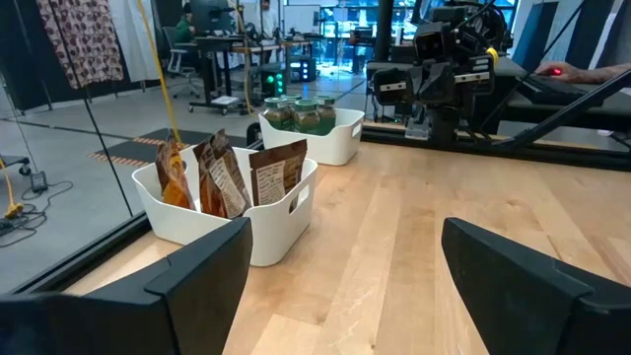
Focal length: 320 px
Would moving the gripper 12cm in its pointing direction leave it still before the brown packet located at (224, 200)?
Yes.
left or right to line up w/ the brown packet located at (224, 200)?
The answer is left.
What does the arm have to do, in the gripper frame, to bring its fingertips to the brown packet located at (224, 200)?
Go 10.8cm to the left, 7.6cm down and 20.7cm forward.
